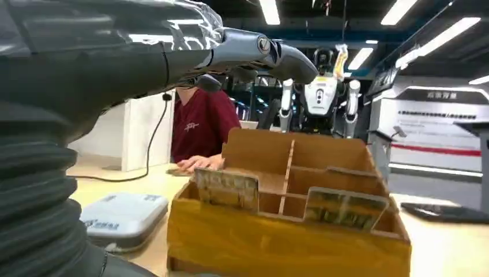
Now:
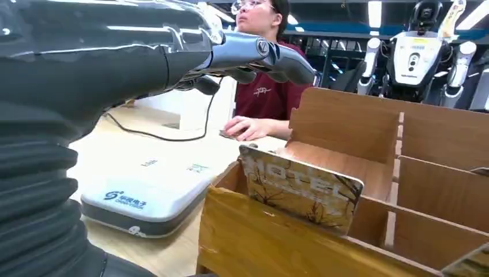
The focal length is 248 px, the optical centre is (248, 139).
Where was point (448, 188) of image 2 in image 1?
[315, 182]
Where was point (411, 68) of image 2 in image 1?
[318, 101]
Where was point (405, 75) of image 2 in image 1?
[315, 107]
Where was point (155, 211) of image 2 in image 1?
[127, 229]
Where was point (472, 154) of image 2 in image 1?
[334, 162]
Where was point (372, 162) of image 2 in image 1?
[280, 175]
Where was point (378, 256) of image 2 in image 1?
[274, 218]
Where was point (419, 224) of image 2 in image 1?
[296, 201]
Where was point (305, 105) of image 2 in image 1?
[231, 141]
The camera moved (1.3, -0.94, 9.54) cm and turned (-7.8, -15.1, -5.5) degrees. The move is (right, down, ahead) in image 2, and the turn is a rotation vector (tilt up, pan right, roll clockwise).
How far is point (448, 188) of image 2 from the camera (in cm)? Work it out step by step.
Same point in image 1: (315, 182)
Lens distortion: small
Corrected for the turn = (315, 182) rotated by (7.8, 15.1, 5.5) degrees = (387, 161)
Parallax in x = 387 − 448 = -61 px
Pixels from centre = 387 − 248 = 139 px
Depth = (focal length × move right − pixels from centre × move ahead) / parallax = (248 × 1.3 − 139 × 9.54) / (-61) = (322.4 − 1326.06) / (-61) = -1003.66 / (-61) = 16.5 cm
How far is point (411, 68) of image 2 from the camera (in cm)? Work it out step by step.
Same point in image 1: (318, 101)
Lens distortion: small
Corrected for the turn = (318, 101) rotated by (7.8, 15.1, 5.5) degrees = (406, 70)
Parallax in x = 406 − 411 = -5 px, too small to triangulate
Estimated depth ≈ 181.3 cm
